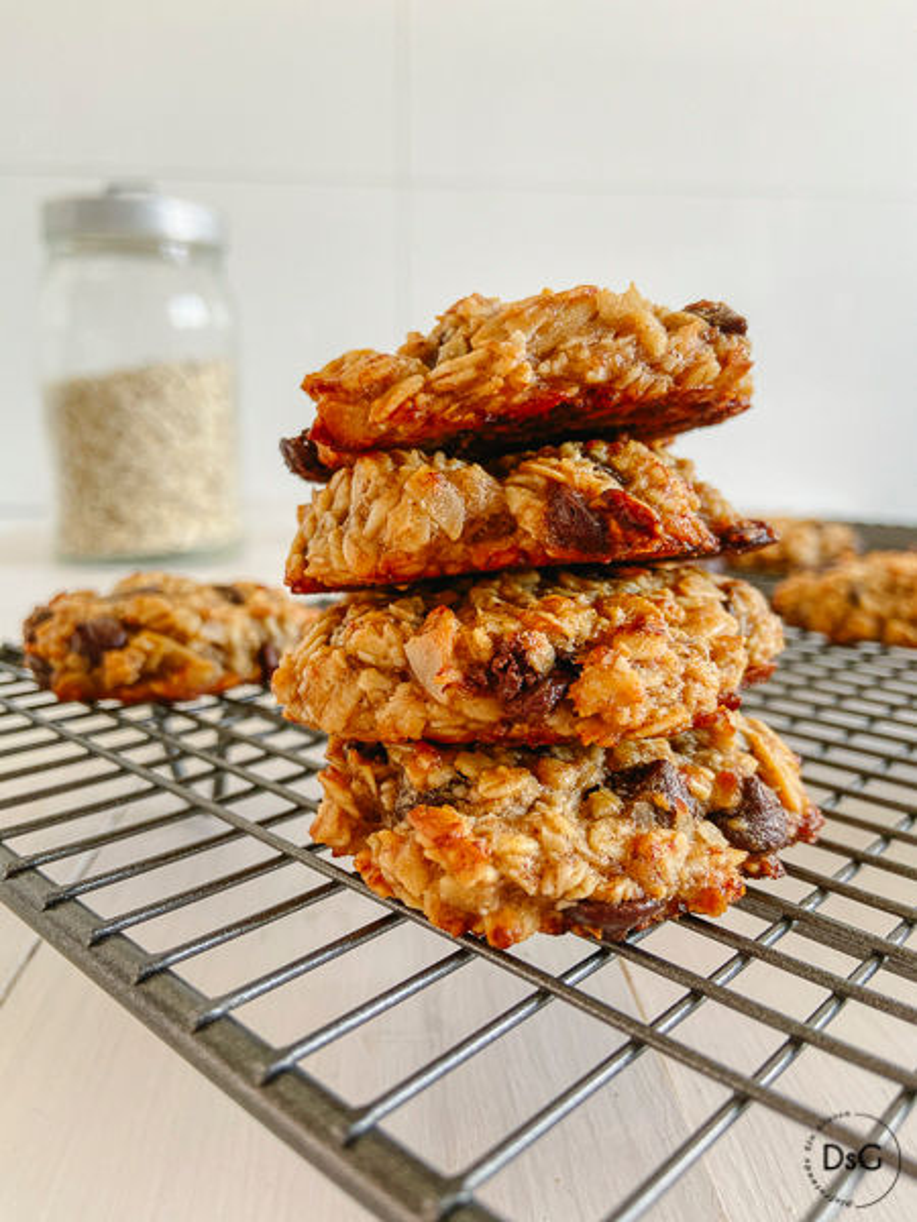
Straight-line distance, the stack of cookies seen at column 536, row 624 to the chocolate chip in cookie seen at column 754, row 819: 5cm.
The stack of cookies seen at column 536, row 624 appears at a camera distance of 25cm.
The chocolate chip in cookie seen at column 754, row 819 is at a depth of 26cm.
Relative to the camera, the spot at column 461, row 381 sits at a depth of 25cm.
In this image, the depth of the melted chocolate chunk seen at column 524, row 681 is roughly 24cm.
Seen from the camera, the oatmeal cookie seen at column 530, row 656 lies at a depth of 25cm.
